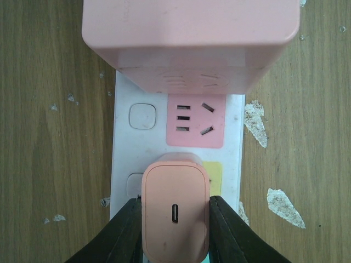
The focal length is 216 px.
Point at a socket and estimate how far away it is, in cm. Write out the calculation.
Pixel: (123, 148)
Edges: (112, 144), (241, 150)
Size in the image = sqrt((241 - 112)**2 + (150 - 144)**2) = 129 px
Actual size ~ 7.6 cm
Distance from the camera = focal length * actual size / size in the image = 216 * 7.6 / 129 = 12.7 cm
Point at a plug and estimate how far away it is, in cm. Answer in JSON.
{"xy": [175, 186], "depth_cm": 8.6}
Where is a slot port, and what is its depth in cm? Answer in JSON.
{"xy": [175, 212], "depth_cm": 8.6}
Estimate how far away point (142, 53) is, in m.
0.063
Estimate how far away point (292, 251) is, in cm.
15.3
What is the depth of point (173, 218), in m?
0.086
